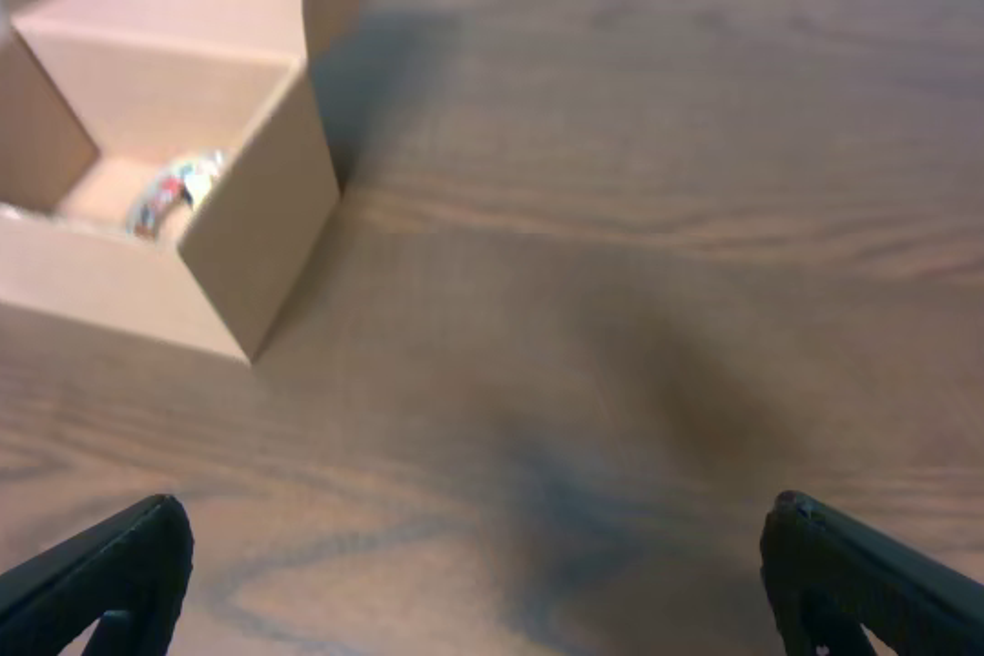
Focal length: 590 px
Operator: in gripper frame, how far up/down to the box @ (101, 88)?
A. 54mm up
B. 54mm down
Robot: A
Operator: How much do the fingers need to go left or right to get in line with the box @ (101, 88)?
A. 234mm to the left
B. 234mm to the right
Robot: A
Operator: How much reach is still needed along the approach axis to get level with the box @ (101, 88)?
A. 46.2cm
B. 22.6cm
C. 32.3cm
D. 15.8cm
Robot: C
